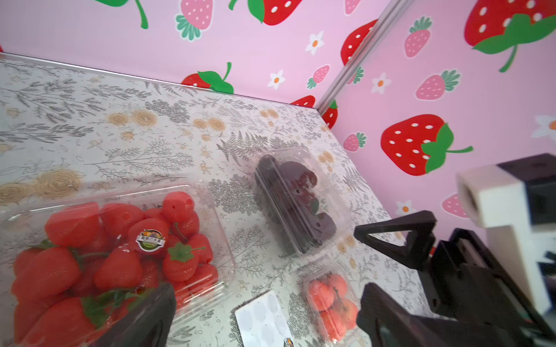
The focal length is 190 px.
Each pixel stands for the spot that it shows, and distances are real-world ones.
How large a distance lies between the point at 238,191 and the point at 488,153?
1.992 ft

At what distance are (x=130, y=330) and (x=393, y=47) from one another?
83.2 centimetres

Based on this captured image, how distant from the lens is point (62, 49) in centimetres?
32.9

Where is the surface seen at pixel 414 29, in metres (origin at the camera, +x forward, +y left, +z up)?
(0.570, -0.421, 0.414)

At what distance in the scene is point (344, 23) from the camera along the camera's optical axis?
57.2 centimetres

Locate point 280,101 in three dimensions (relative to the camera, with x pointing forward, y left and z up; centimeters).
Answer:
(69.8, -3.3, 26.4)

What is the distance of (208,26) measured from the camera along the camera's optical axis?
420 mm

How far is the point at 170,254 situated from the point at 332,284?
25.3 cm

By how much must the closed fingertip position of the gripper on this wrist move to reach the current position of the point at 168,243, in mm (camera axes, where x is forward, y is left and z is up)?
(128, 117, -18)

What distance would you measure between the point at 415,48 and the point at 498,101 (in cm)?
24.9

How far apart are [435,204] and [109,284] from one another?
2.405 feet

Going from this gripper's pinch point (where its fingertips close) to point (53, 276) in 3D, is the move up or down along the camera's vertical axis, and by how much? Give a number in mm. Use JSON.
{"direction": "down", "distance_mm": 25}

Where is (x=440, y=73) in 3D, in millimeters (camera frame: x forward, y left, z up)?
(532, -465, 272)

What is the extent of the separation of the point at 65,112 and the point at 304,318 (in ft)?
1.593

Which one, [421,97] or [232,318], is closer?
[232,318]

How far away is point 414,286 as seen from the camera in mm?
468

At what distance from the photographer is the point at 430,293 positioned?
203 millimetres

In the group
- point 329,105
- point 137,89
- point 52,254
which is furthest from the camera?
point 329,105

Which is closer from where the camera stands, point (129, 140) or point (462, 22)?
point (129, 140)

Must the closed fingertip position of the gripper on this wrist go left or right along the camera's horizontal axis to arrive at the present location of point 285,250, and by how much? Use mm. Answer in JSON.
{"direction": "right", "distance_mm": 26}

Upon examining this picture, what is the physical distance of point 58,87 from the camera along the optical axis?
0.324 meters

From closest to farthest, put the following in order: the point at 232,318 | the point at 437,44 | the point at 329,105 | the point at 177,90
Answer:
1. the point at 232,318
2. the point at 177,90
3. the point at 437,44
4. the point at 329,105

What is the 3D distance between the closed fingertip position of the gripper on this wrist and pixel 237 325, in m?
0.217

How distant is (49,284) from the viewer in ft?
0.518

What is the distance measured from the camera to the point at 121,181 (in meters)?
0.290

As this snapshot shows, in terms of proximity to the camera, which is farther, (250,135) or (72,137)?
(250,135)

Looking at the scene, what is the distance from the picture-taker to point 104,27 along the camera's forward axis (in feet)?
1.112
